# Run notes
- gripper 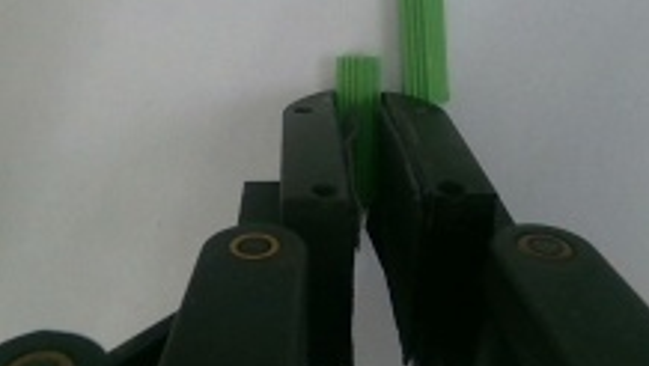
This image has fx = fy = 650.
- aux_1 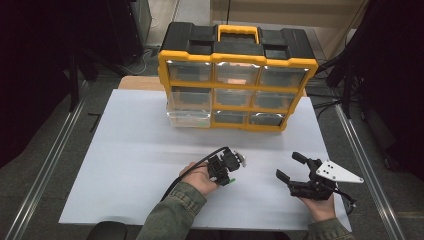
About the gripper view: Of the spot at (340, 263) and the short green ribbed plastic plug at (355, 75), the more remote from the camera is the short green ribbed plastic plug at (355, 75).
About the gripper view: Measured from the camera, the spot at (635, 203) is 120 mm away.
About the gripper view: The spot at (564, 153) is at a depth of 117 mm.
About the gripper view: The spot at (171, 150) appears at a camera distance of 114 mm.
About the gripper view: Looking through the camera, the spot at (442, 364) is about 85 mm away.
